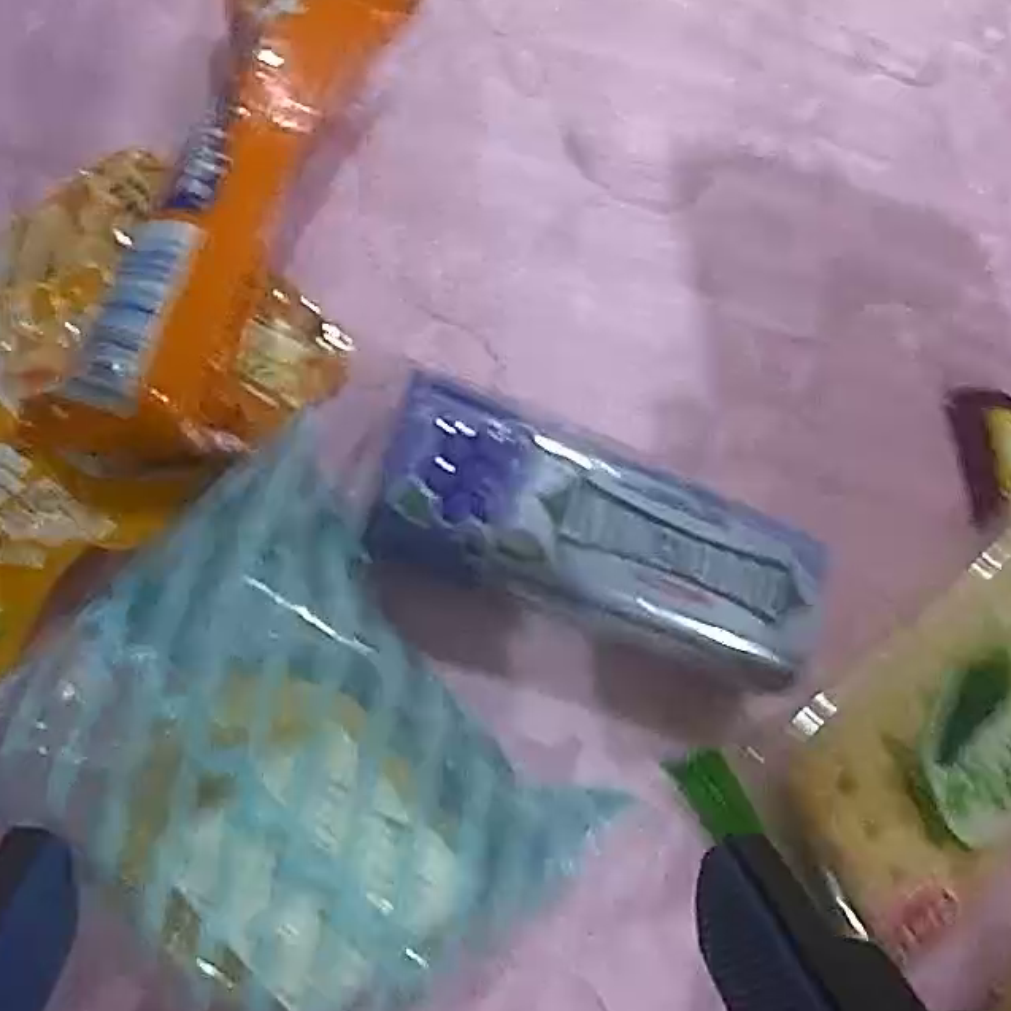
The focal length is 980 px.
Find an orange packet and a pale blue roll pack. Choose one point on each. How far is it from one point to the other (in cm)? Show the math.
Orange packet: at (149, 389), depth ≈ 13.1 cm
Pale blue roll pack: at (256, 770), depth ≈ 11.3 cm
Gap across the image ≈ 5.2 cm
Depth gap = 13.1 − 11.3 = 1.8 cm
Total distance = √(gap across the image² + depth gap²) = √(5.2² + 1.8²) = 5.5 cm
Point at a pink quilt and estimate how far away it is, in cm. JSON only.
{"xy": [732, 153], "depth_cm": 18.7}
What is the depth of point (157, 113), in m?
0.164
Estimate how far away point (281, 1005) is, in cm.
10.9
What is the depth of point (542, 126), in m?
0.179
